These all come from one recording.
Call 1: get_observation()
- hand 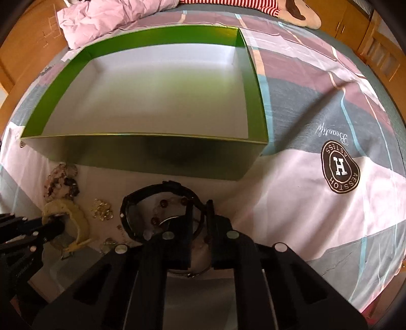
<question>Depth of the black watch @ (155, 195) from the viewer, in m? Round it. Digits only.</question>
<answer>0.15</answer>
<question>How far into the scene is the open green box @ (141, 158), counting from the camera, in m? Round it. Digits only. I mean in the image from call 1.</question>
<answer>0.12</answer>
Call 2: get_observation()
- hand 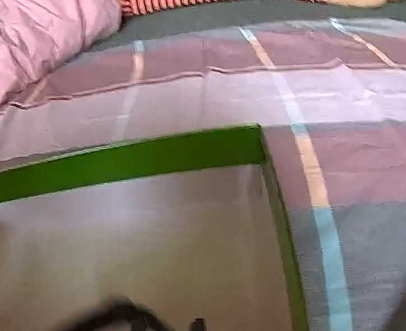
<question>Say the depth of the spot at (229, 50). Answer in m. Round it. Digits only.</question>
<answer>0.57</answer>
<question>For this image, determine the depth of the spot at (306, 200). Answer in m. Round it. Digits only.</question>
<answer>0.28</answer>
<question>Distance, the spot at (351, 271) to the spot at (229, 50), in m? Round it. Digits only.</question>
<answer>0.44</answer>
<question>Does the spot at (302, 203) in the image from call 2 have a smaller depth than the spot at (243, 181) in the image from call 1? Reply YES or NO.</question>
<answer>NO</answer>
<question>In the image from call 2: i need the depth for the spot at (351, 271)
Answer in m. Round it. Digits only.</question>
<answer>0.22</answer>
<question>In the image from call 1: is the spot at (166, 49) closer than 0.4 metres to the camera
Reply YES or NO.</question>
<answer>YES</answer>
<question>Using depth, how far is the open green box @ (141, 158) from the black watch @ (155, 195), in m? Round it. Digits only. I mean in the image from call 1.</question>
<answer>0.04</answer>
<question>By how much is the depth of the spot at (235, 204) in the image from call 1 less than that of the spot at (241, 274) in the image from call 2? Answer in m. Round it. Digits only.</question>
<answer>0.09</answer>
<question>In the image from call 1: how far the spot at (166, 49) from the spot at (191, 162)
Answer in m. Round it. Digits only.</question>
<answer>0.21</answer>
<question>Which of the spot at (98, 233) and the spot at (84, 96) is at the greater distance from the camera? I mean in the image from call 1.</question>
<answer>spot at (84, 96)</answer>
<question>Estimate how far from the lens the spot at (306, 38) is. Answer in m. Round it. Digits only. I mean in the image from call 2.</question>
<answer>0.57</answer>
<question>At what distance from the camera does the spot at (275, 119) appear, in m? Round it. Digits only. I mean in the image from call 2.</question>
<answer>0.38</answer>
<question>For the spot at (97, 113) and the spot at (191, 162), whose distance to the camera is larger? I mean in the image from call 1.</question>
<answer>spot at (97, 113)</answer>
